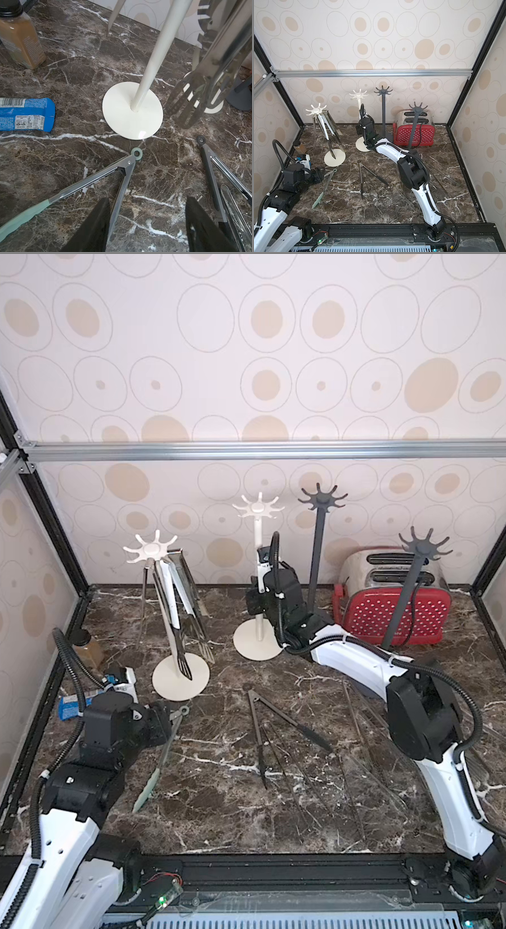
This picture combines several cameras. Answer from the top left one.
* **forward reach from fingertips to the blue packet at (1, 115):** 14.6 centimetres
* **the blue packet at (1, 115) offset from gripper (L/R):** Left by 23.3 centimetres
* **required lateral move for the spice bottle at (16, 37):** Left
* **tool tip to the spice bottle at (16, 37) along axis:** 20.1 centimetres
